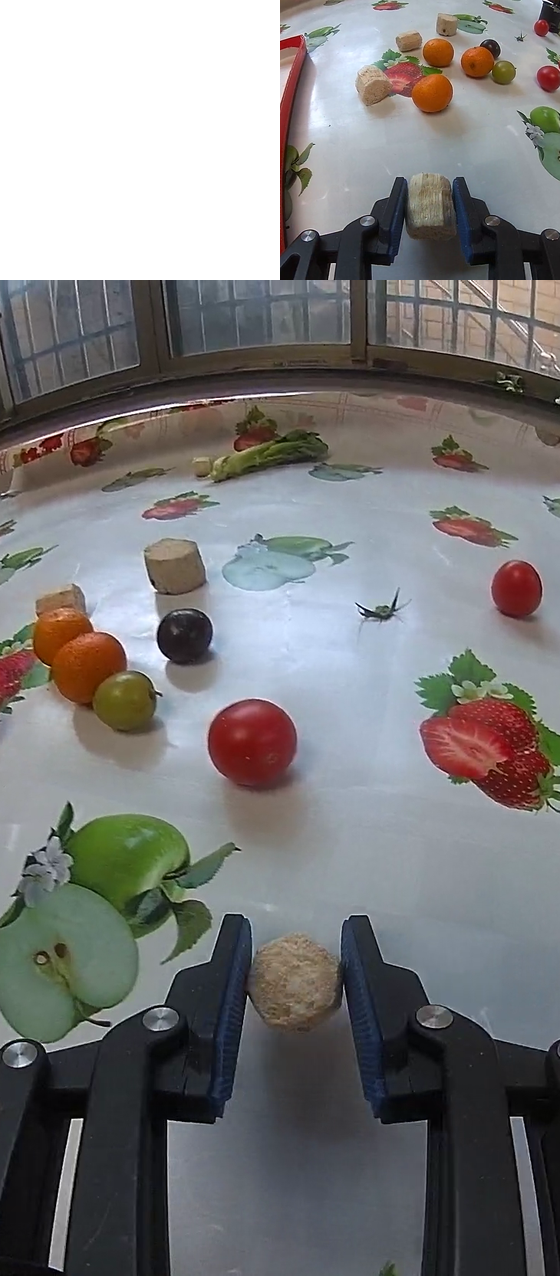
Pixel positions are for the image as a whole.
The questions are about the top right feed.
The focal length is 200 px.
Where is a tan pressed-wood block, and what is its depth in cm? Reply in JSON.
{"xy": [431, 210], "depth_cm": 9.6}
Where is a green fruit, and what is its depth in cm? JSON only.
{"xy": [503, 72], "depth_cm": 20.0}
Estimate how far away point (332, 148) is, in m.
0.154
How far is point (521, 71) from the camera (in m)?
0.231
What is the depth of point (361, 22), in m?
0.309
